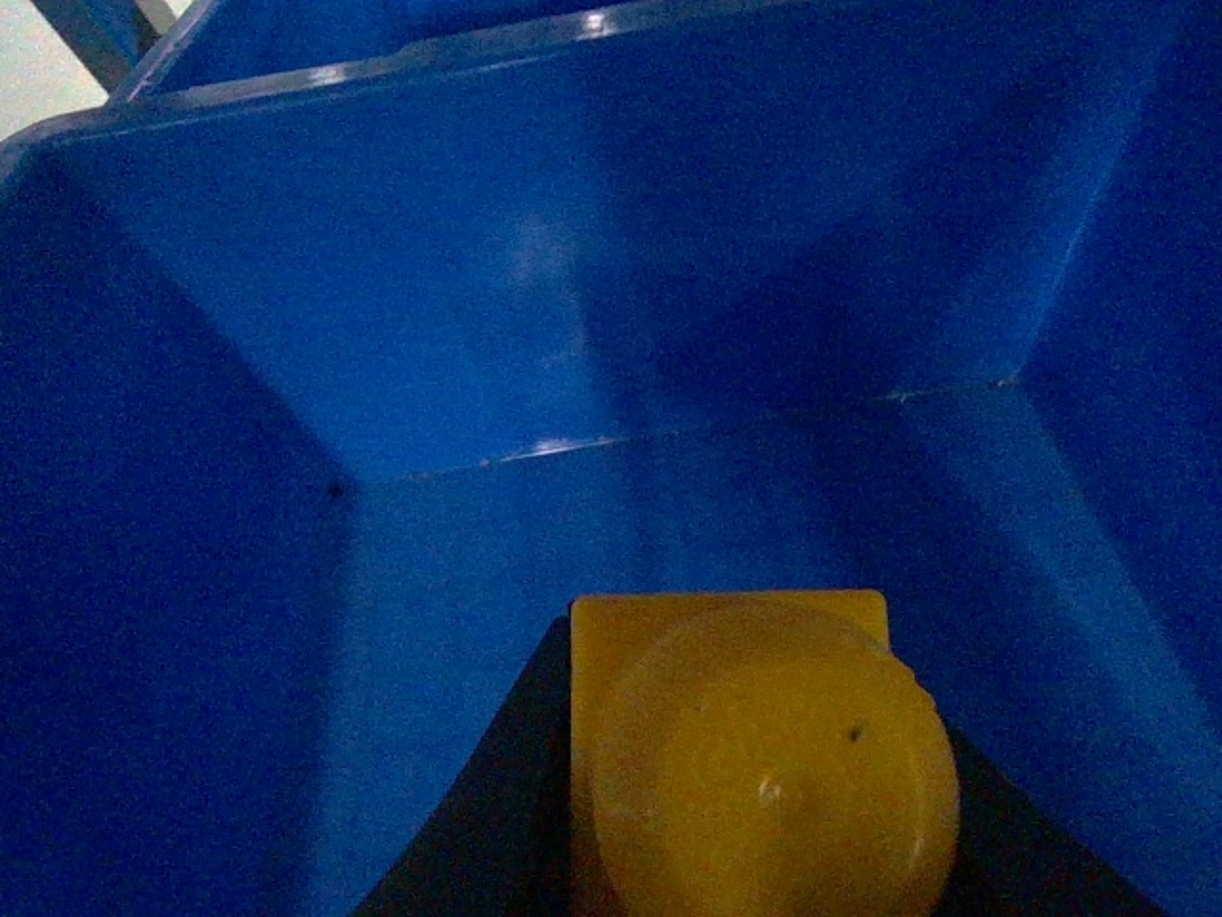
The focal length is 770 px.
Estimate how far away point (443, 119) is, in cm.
22.5
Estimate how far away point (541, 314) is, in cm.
28.3
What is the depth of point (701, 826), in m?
0.062
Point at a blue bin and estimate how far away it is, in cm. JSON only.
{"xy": [417, 348], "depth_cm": 29.0}
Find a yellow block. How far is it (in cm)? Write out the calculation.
Position in the image: (766, 765)
Endpoints: (573, 753), (949, 753)
Apparent size = 949 - 573 = 376 px
Physical size ~ 3.2 cm
Depth = focal length * physical size / apparent size = 770 * 3.2 / 376 = 6.6 cm
